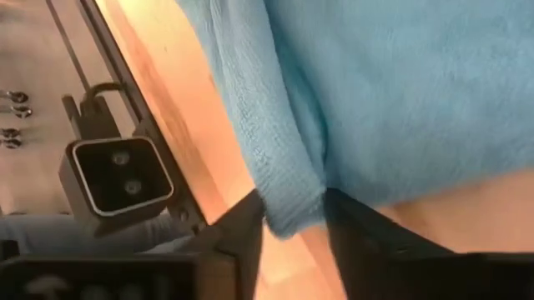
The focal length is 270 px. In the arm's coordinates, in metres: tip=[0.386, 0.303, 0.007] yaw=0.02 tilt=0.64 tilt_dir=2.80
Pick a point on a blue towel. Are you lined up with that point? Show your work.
Blue towel: pixel (377, 87)
Where the gripper would land, going straight down: (293, 197)
Error right in the picture ≈ 0.029 m
Error up in the picture ≈ 0.042 m
Picture right, in the arm's axes = (cos(yaw), sin(yaw)) = (cos(0.02), sin(0.02)) = (1.000, 0.020)
Picture up, in the arm's axes = (-sin(yaw), cos(yaw)) = (-0.020, 1.000)
Move = error right · picture right + error up · picture up = 0.029 · (1.000, 0.020) + 0.042 · (-0.020, 1.000) = (0.028, 0.043) m
New position = tip + move = (0.386, 0.303) + (0.028, 0.043) = (0.414, 0.346) m
Length of the move = √(0.028² + 0.043²) = 0.051 m
Lined up (within 0.02 m)? 0.051 ≥ 0.02, so no
